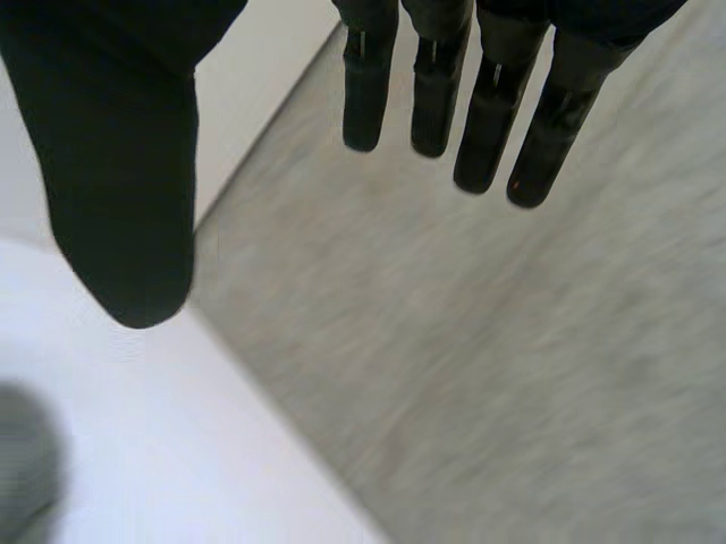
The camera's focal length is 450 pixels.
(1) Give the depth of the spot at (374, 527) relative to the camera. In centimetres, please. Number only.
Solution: 63.1
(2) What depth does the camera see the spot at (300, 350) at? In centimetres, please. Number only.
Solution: 75.8
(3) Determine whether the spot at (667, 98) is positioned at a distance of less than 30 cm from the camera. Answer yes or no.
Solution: no
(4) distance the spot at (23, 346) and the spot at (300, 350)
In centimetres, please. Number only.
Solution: 38.4
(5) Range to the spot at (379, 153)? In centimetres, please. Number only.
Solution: 77.9
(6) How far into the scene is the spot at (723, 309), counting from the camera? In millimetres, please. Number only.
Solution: 509
